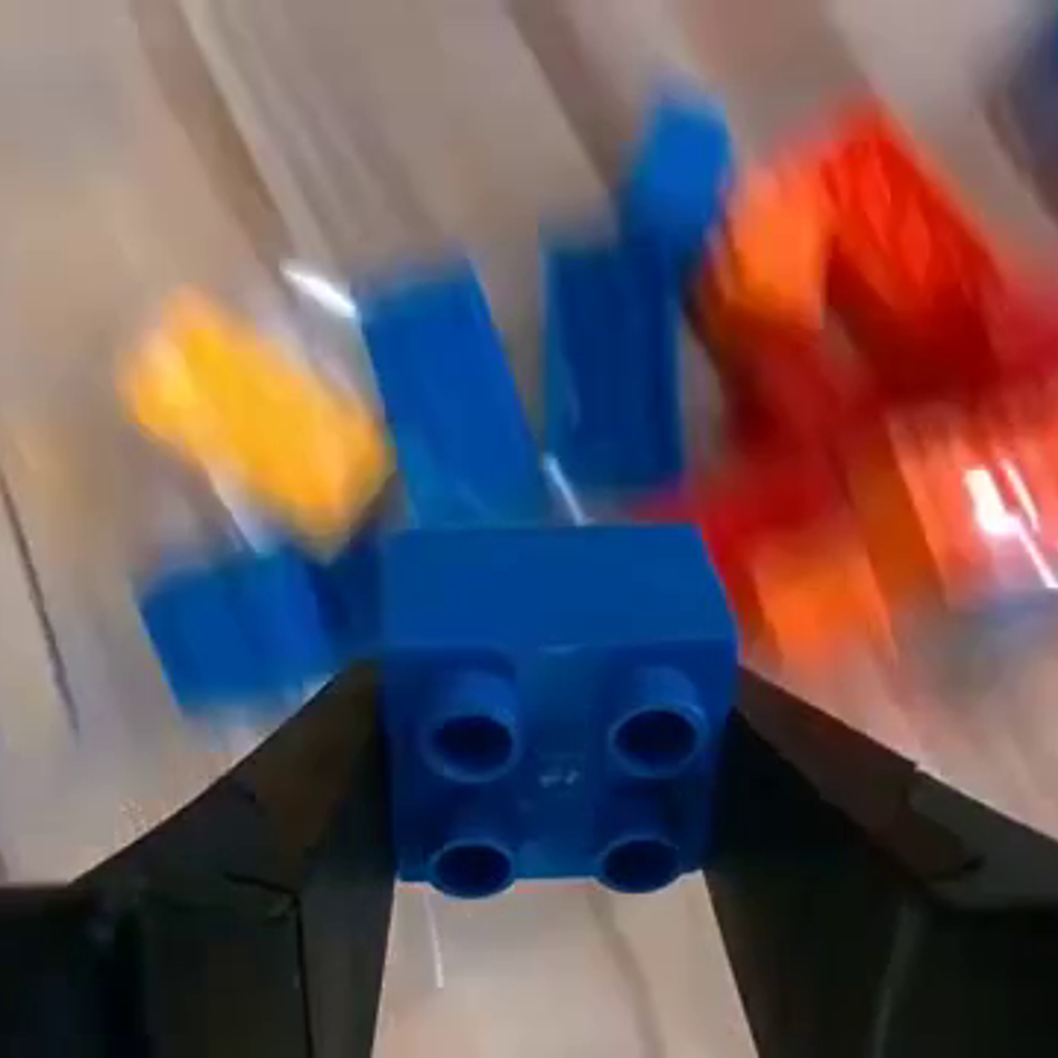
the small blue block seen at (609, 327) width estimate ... 3.4cm
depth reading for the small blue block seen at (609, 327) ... 24.0cm
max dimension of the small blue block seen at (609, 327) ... 6.4cm
